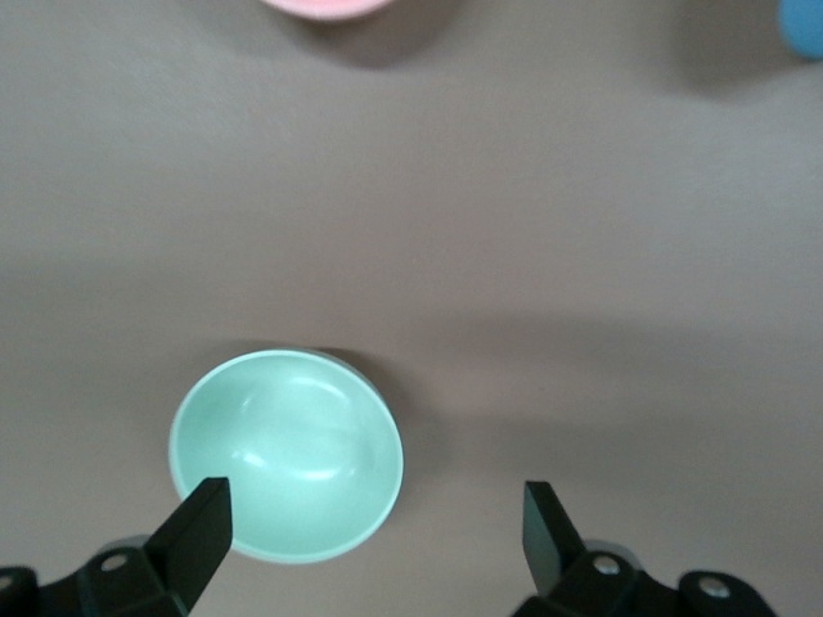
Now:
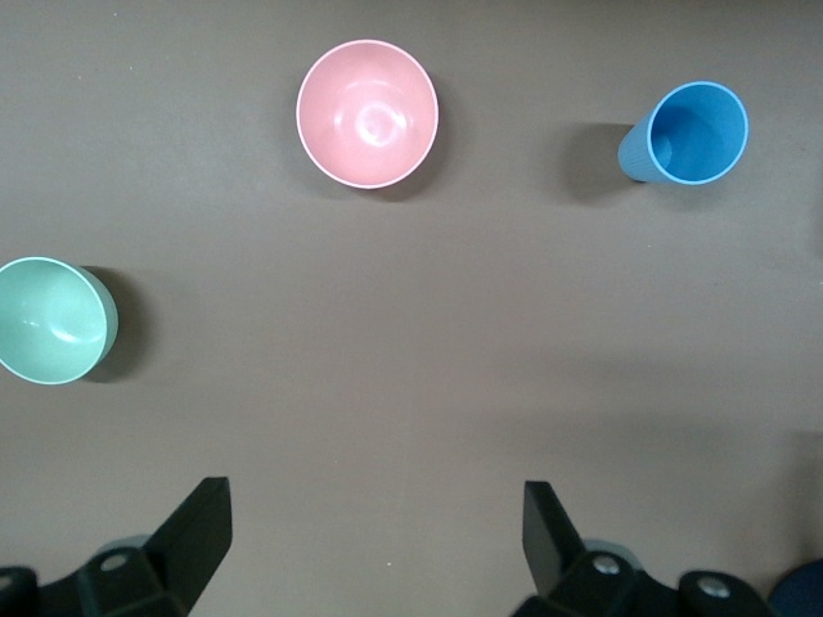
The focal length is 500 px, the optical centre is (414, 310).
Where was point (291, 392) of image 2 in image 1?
[177, 398]
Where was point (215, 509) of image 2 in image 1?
on the gripper
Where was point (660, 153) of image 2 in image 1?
out of view
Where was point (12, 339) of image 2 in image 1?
out of view
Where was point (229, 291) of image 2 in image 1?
[66, 216]
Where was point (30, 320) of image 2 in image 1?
out of view
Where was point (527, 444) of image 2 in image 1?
[568, 498]
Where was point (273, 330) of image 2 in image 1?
[145, 291]
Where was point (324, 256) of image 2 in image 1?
[238, 163]
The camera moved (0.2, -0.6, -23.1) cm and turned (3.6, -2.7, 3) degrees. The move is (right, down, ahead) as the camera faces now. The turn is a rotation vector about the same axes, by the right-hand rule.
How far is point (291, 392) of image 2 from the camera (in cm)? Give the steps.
Same point in image 1: (177, 398)
Lens distortion: small
With the camera's turn undone = (177, 398) rotated by (-3.6, 2.7, -3) degrees = (208, 440)
Parallax in x = 208 - 291 = -83 px
Pixels from centre = 208 - 414 = -206 px
Depth = (focal length * move right - pixels from centre * move ahead) / parallax = (500 * 0.2 - (-206) * (-23.1)) / (-83) = (100 - 4758.6) / (-83) = -4658.6 / (-83) = 56.1 cm
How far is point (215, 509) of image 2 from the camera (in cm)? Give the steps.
Same point in image 1: it moves with the camera, so can't triangulate
Depth by eye: about 13.9 cm
